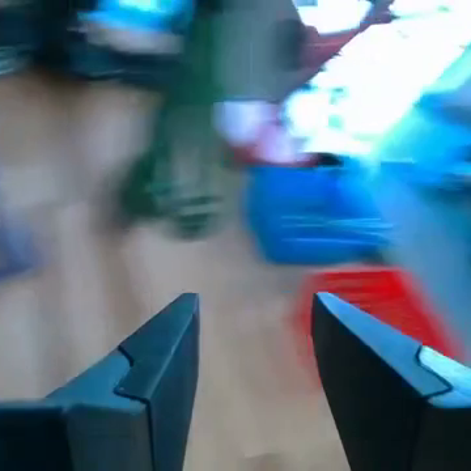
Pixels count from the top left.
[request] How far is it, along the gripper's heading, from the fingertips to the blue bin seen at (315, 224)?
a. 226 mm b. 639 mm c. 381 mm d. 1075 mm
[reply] c.
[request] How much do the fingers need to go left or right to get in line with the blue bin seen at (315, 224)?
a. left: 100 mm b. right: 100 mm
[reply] b.
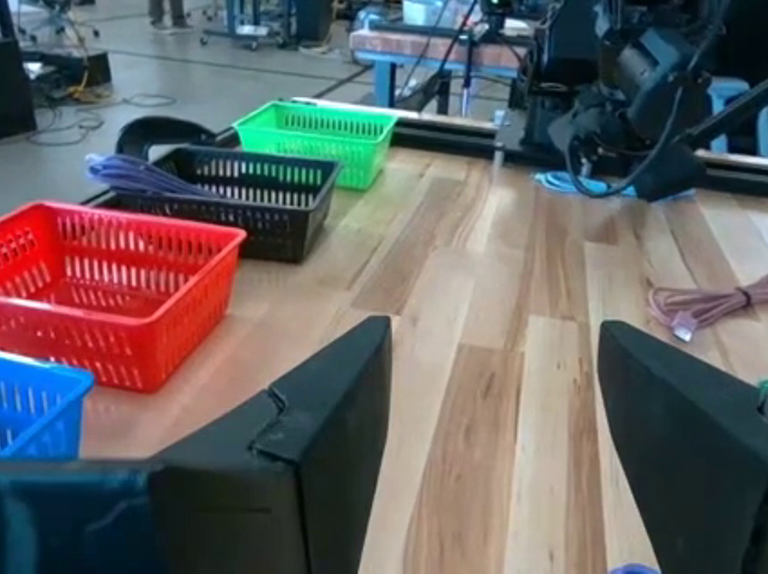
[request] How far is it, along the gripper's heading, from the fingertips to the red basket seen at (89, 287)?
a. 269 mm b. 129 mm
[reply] a.
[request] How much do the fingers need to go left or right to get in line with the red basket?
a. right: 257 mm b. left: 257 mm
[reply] b.
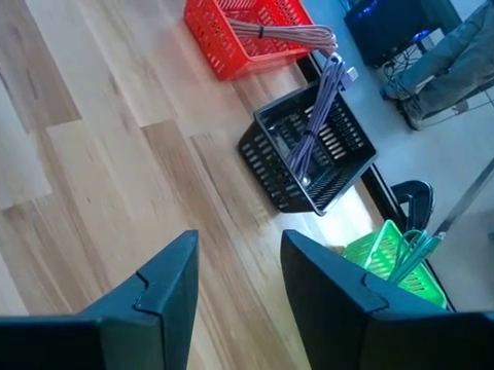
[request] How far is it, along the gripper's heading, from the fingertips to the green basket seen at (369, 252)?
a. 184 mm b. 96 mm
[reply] a.
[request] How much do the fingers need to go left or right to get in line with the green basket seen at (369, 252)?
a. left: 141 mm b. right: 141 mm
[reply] b.
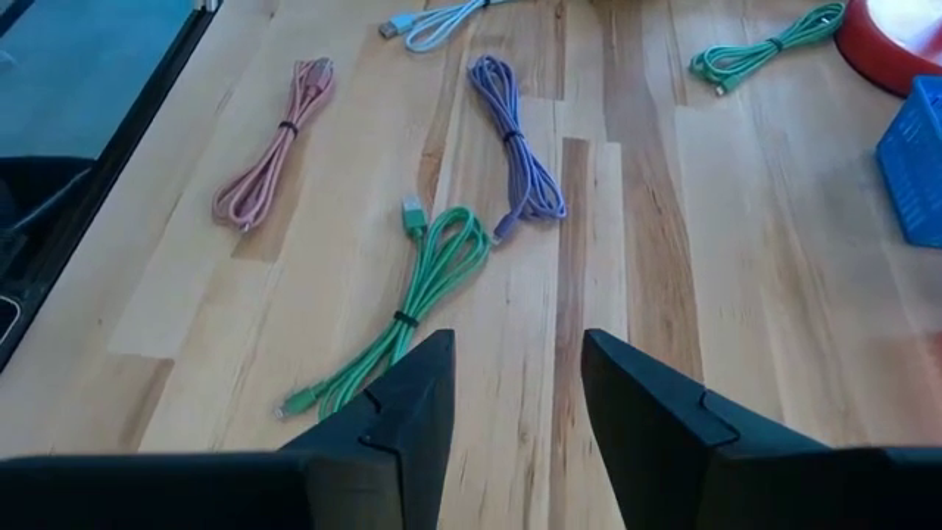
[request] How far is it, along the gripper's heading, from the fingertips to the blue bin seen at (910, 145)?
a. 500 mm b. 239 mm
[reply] b.
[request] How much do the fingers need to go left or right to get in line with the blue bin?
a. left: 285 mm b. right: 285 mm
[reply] b.
